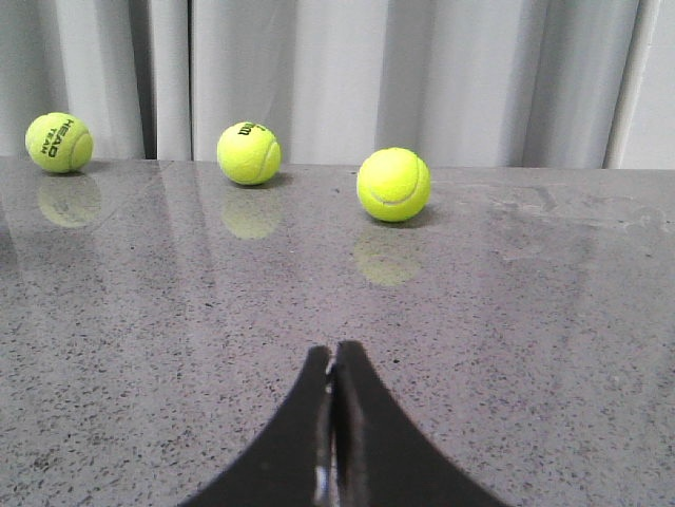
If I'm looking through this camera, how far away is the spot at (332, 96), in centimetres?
64.5 centimetres.

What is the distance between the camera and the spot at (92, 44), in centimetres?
Its depth is about 60.1 centimetres.

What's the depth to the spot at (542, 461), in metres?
Roughly 0.220 metres from the viewpoint.

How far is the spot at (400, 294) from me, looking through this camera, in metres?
Roughly 0.350 metres from the viewpoint.

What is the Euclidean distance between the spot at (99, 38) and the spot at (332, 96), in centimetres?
Close to 27.5 centimetres.

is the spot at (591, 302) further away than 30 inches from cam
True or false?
False.

